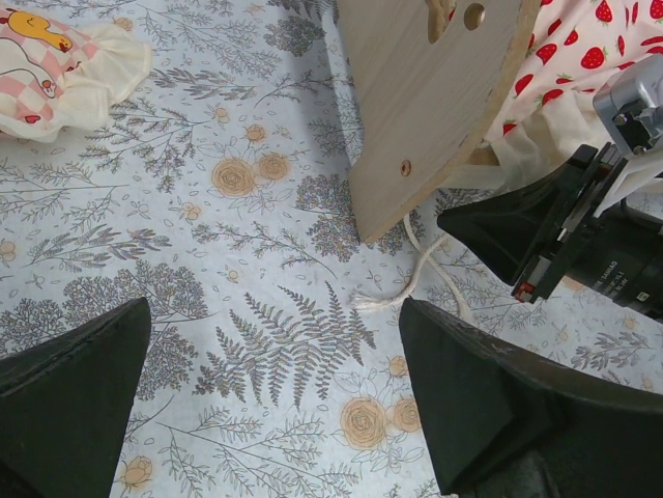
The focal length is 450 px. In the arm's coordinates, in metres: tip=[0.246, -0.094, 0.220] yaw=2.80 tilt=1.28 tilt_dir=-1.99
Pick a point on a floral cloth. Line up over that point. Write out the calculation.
Floral cloth: pixel (180, 208)
Going straight down, the gripper lands at: (211, 382)
Offset right in the picture ≈ -0.035 m
Offset up in the picture ≈ 0.144 m
Picture right, in the arm's axes = (cos(yaw), sin(yaw)) = (cos(2.80), sin(2.80)) = (-0.942, 0.335)
Picture up, in the arm's axes = (-sin(yaw), cos(yaw)) = (-0.335, -0.942)
Move = offset right × picture right + offset up × picture up = -0.035 × (-0.942, 0.335) + 0.144 × (-0.335, -0.942) = (-0.015, -0.147) m
Target = tip + move = (0.246, -0.094) + (-0.015, -0.147) = (0.231, -0.241) m
Length of the move = √((-0.015)² + (-0.147)²) = 0.148 m
Already lined up (within 0.02 m)? 0.148 ≥ 0.02, so no
